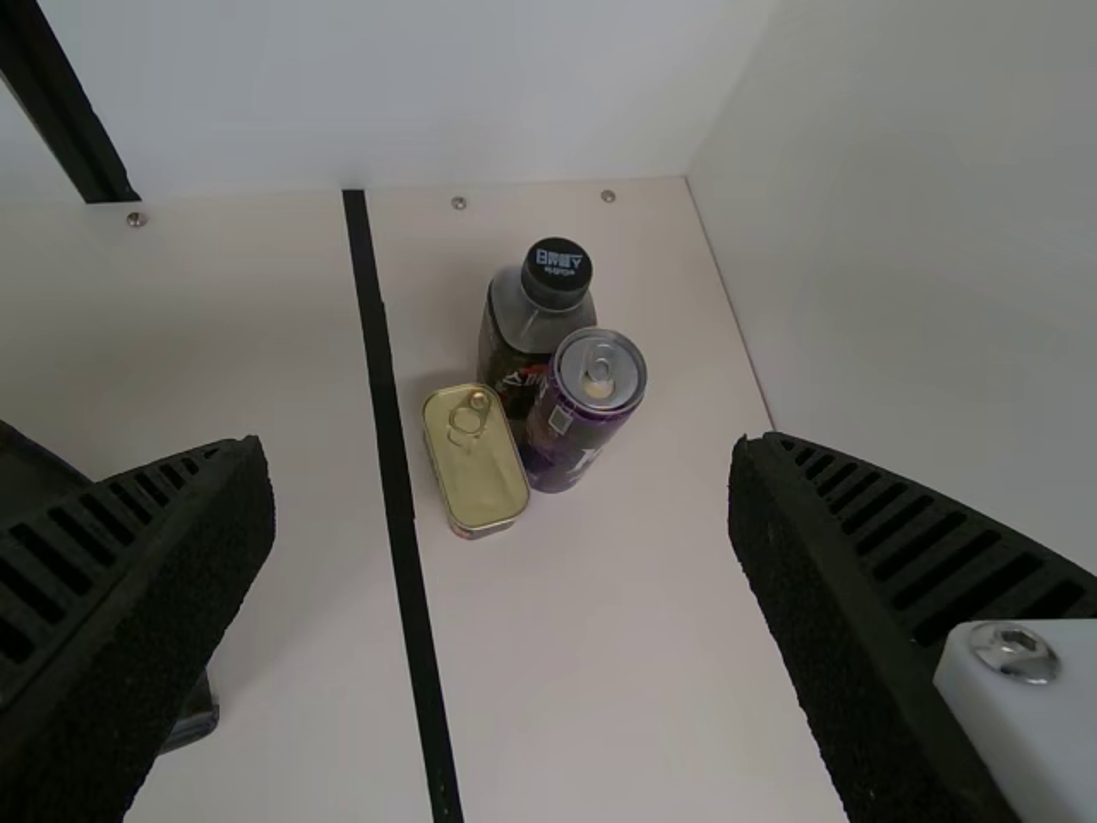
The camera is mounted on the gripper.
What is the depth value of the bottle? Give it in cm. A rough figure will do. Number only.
39

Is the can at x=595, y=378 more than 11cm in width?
Nope.

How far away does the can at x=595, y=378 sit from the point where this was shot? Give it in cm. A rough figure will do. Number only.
38

